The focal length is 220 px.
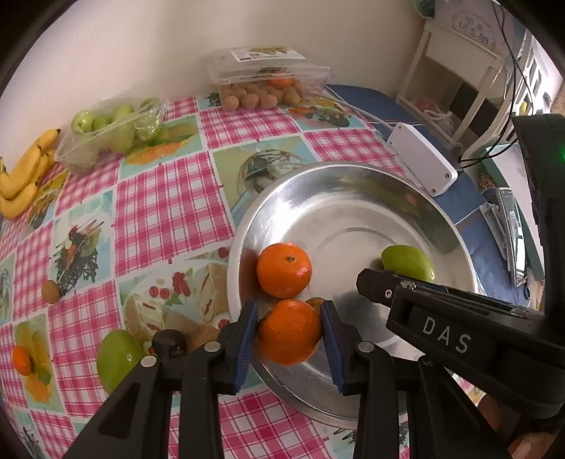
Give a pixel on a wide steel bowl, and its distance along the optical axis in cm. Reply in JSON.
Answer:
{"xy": [353, 197], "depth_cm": 21.2}

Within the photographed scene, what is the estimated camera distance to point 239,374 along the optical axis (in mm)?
70

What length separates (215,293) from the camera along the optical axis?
16.2 centimetres

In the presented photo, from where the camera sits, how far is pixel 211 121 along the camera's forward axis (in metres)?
0.264

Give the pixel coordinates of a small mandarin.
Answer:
(22, 359)

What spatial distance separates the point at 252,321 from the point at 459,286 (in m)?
0.206

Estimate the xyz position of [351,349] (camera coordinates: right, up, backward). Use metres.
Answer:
(0.026, -0.040, -0.077)

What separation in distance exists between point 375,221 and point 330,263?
0.232 ft

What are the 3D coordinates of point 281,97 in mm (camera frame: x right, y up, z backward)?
(-8, 238, -285)

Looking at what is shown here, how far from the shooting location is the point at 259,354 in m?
0.118

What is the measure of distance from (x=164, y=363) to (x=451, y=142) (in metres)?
0.595

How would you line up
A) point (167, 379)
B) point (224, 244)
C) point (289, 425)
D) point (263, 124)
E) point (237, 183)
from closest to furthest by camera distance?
point (167, 379) < point (289, 425) < point (224, 244) < point (237, 183) < point (263, 124)

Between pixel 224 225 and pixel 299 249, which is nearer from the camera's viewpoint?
pixel 299 249

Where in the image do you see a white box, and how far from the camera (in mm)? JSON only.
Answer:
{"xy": [422, 162], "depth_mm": 241}

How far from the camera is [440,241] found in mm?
192

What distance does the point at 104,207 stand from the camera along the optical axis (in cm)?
18.1

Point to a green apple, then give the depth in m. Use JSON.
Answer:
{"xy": [117, 359], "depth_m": 0.099}

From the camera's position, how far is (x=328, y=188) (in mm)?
202

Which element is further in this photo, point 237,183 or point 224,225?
point 237,183

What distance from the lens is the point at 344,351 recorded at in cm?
7.5

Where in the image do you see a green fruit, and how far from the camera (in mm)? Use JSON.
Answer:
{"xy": [405, 263], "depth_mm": 159}

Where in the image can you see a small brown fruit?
[51,291]

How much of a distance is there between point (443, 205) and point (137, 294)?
0.373 metres
